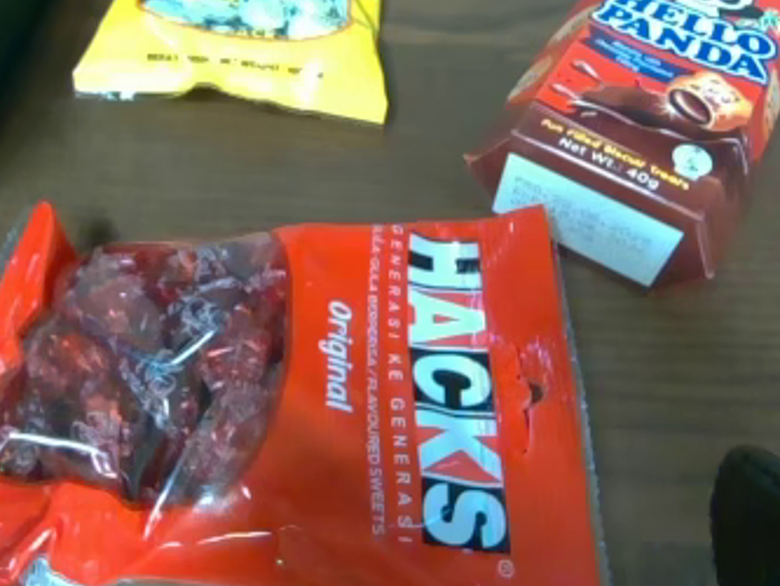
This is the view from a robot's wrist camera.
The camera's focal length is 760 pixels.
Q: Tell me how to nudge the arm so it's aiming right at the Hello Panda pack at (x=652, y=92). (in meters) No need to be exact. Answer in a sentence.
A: In the plane at right angles to the fingers, the tool must move to align with the Hello Panda pack at (x=652, y=92) by 0.10 m right and 0.01 m up.
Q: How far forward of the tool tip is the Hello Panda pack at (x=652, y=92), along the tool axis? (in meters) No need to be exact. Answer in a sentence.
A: Moving straight along its axis, the tool tip reaches the level of the Hello Panda pack at (x=652, y=92) after 0.16 m.
